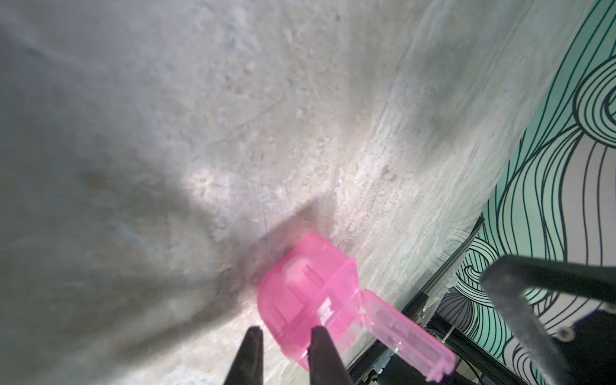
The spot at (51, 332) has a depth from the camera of 54 millimeters.
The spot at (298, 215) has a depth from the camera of 100 millimeters.
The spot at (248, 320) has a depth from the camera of 109 millimeters.
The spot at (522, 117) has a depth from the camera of 312 millimeters.
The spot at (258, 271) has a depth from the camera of 99 millimeters.
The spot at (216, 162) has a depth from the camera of 66 millimeters.
